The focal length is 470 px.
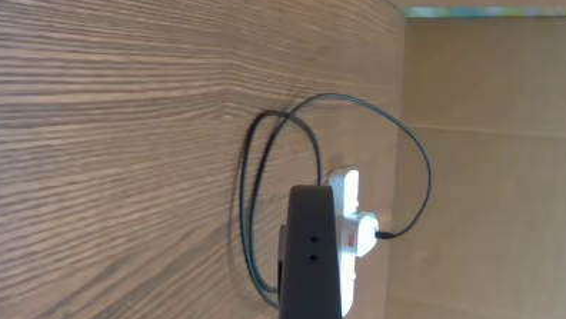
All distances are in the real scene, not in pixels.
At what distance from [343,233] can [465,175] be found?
1.422 feet

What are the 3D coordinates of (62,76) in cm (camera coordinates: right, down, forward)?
(-11.0, -4.1, 24.3)

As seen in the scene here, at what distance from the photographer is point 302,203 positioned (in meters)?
0.110

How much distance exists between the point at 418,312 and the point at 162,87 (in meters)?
0.868

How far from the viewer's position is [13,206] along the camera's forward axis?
0.224 meters

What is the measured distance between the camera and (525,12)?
81.7 centimetres

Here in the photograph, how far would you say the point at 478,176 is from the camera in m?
0.901

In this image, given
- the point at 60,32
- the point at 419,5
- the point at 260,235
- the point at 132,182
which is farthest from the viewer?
the point at 419,5

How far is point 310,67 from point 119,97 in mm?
283

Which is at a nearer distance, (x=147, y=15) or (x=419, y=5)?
(x=147, y=15)

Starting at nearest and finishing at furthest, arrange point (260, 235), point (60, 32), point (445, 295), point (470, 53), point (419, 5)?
point (60, 32), point (260, 235), point (419, 5), point (470, 53), point (445, 295)

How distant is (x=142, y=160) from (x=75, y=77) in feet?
0.219

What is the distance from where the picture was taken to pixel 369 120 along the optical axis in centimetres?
75.1

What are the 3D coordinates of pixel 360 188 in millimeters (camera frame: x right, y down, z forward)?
(127, 47, 744)

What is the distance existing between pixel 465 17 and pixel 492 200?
358 millimetres

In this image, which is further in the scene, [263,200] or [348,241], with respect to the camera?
[348,241]

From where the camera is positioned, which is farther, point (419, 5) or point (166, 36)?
point (419, 5)

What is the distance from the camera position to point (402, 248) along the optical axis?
99.0 centimetres

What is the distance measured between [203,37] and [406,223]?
74.6 cm

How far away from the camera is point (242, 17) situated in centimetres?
39.0

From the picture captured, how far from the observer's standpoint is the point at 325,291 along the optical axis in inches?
3.35

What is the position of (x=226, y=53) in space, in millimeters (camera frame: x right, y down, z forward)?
(-43, -82, 373)

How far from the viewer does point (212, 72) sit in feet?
1.176
